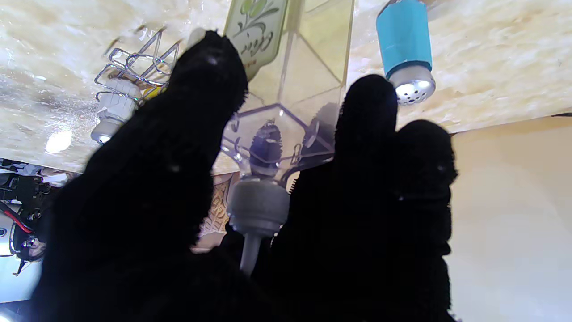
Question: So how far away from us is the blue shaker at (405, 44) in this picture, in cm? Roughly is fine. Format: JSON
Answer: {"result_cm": 20}

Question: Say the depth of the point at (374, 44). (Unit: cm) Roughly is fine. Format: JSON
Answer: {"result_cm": 26}

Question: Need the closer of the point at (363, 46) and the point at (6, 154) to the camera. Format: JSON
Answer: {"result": "point at (363, 46)"}

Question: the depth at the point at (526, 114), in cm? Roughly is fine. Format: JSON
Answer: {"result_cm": 39}

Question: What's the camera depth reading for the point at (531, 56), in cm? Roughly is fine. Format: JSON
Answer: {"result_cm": 27}

